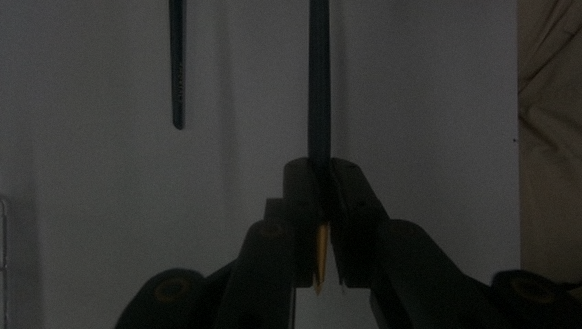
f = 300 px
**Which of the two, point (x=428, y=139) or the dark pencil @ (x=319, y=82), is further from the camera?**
point (x=428, y=139)

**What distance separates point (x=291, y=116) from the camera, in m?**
around 0.18 m

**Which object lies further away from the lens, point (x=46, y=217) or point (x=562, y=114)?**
point (x=562, y=114)

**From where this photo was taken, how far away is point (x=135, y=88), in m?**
around 0.17 m

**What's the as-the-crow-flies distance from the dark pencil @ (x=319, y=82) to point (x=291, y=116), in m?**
around 0.09 m

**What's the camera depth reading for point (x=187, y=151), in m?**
around 0.17 m

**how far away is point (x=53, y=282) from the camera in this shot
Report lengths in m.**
around 0.17 m

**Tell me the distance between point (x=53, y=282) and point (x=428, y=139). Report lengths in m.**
around 0.24 m

